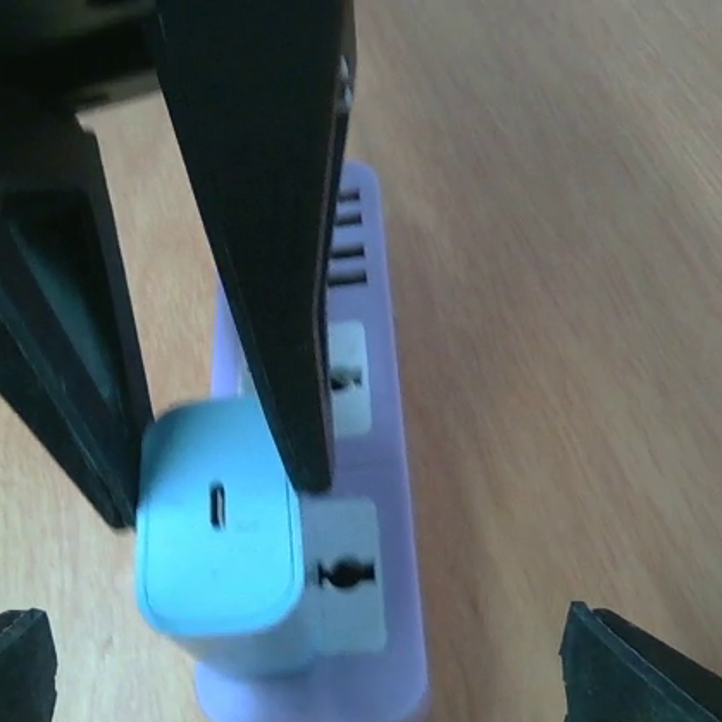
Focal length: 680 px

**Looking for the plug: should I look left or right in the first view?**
left

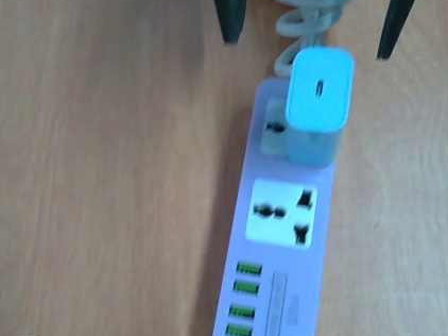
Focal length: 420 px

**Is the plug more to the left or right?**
right

